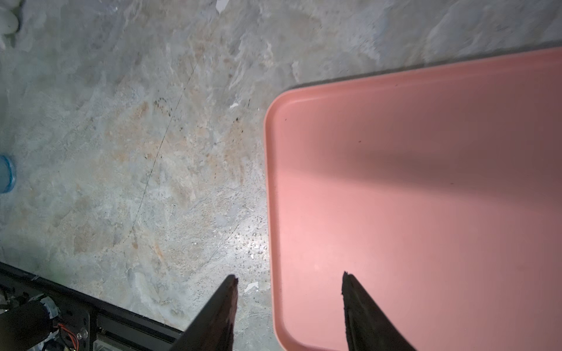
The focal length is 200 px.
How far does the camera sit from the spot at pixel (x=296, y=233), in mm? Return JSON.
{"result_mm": 217}
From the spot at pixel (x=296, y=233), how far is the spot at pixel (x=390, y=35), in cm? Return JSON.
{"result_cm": 20.5}
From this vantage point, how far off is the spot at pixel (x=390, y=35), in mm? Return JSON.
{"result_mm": 185}
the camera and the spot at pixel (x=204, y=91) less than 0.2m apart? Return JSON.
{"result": false}
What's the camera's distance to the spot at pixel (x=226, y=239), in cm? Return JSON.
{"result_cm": 24.1}
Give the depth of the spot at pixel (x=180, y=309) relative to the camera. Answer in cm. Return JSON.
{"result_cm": 26.6}
